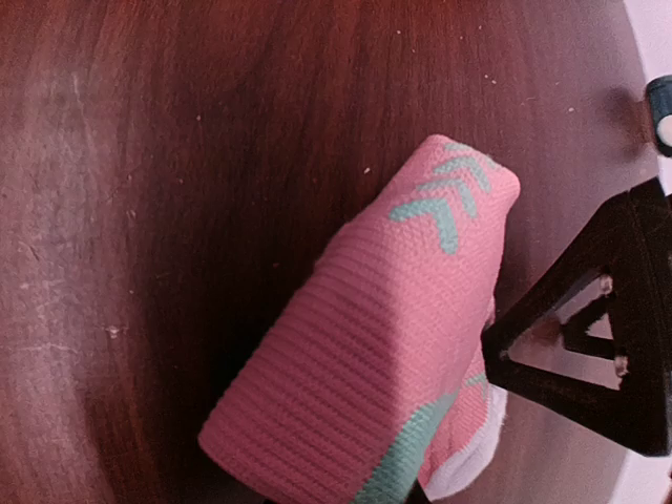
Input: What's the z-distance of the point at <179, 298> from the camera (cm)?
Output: About 7.9 centimeters.
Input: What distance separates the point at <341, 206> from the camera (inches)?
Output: The camera is 3.9 inches from the point at <341, 206>.
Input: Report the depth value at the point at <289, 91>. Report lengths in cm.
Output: It's 9.0 centimeters away.
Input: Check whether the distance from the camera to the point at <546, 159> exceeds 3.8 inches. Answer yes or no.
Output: Yes.
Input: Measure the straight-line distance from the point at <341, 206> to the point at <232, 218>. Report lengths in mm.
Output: 30 millimeters
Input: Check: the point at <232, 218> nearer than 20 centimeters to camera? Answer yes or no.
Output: Yes.
